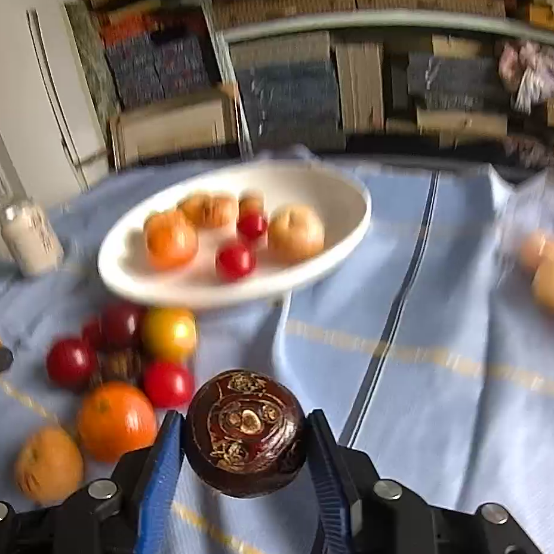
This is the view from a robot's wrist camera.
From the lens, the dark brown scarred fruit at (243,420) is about 10.7 cm away.
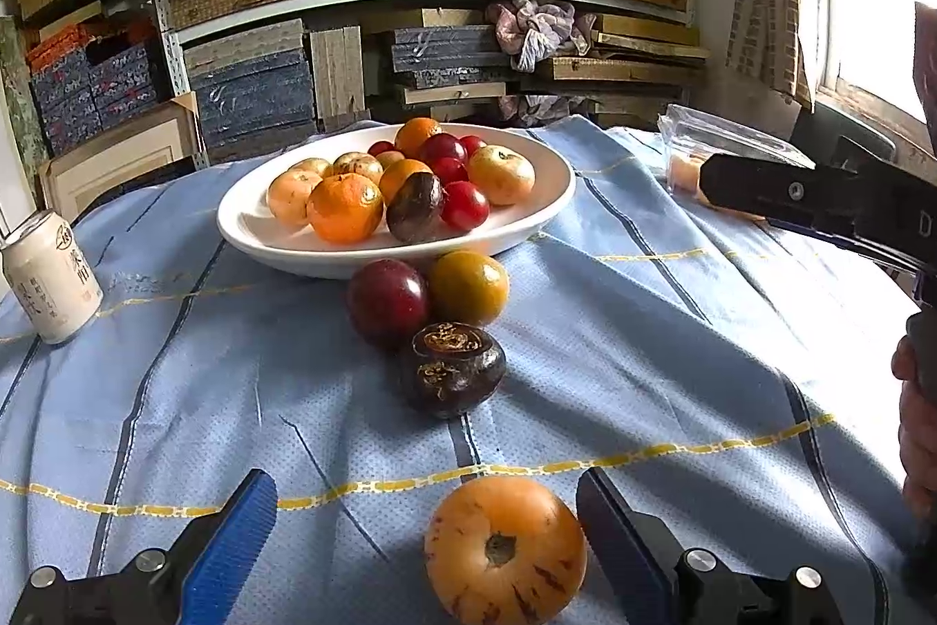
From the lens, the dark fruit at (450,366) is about 16.0 cm away.
